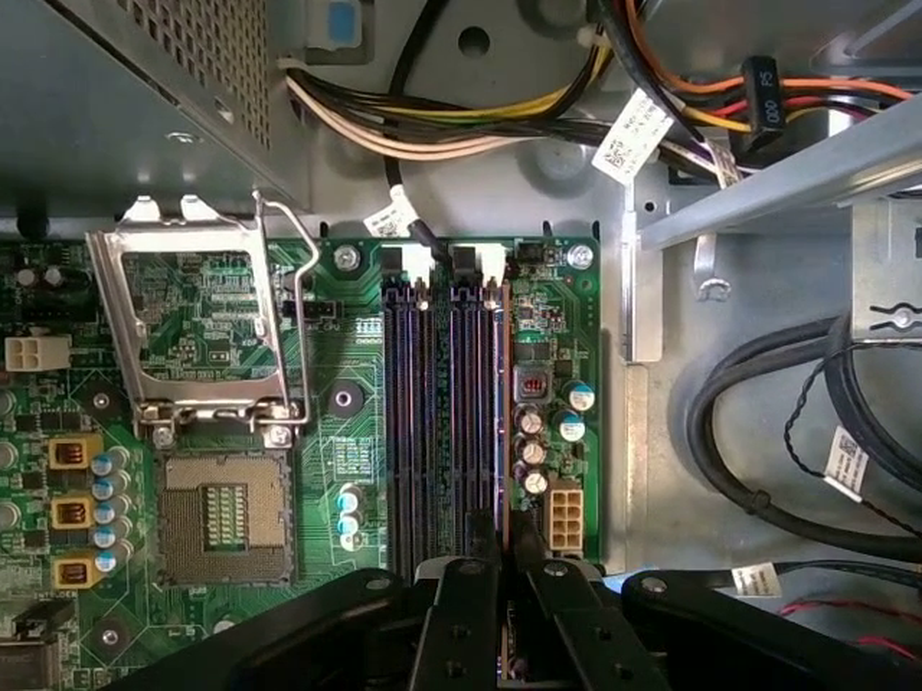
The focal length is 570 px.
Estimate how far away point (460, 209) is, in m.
0.19
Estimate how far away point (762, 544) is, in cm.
19.5
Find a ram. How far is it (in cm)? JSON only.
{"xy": [504, 405], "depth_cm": 17.0}
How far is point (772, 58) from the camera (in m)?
0.16
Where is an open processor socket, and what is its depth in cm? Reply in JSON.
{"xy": [224, 510], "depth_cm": 17.7}
